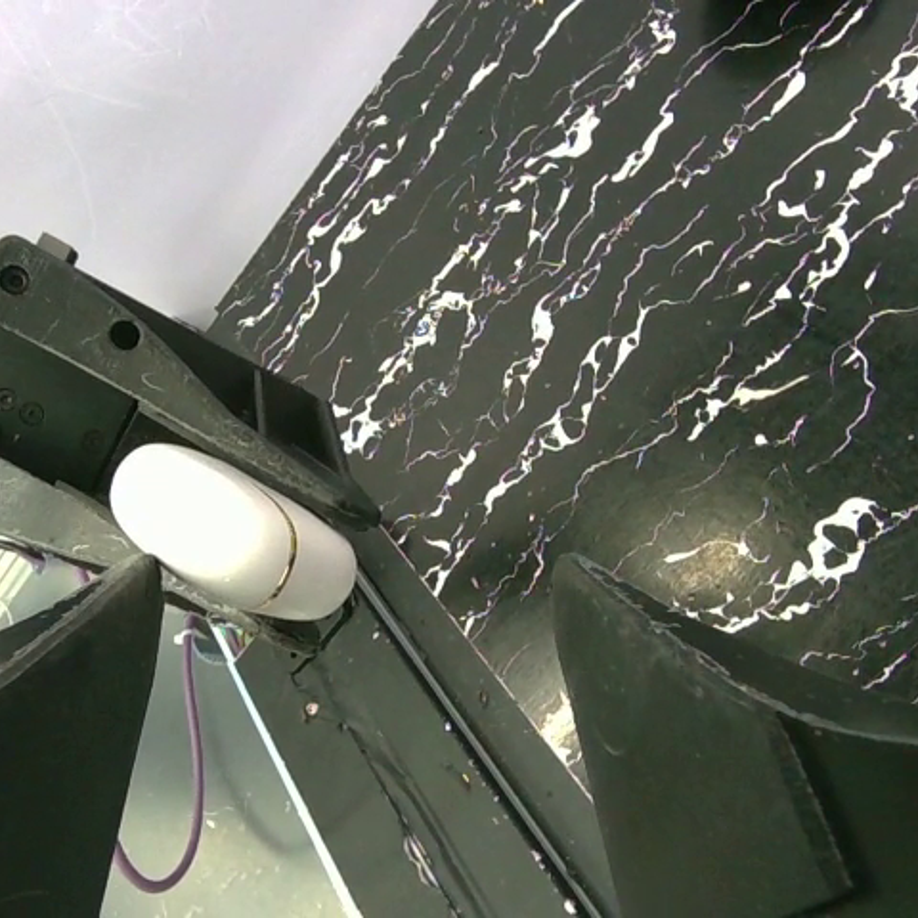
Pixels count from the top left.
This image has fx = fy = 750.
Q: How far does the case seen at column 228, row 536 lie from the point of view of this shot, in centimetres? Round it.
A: Approx. 14cm
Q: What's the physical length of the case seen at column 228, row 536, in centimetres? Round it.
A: Approx. 6cm
